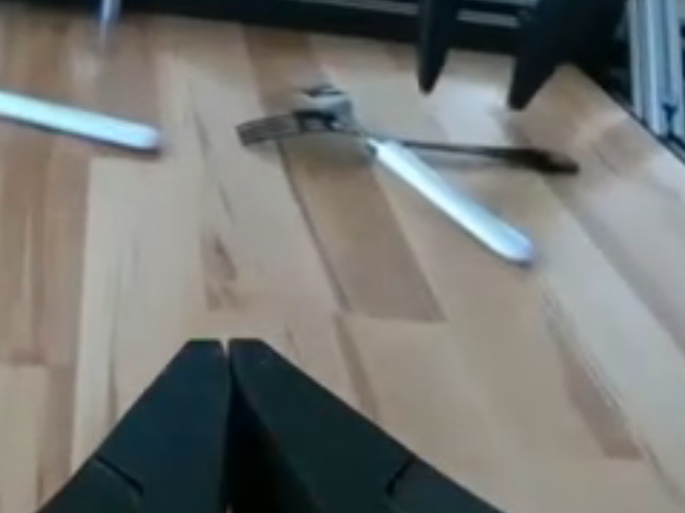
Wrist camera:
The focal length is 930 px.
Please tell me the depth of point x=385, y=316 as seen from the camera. 35 centimeters.
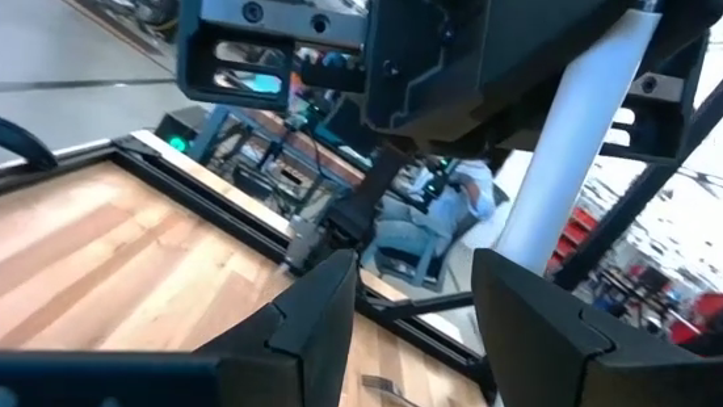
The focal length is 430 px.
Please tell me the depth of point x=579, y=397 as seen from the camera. 6 centimeters.
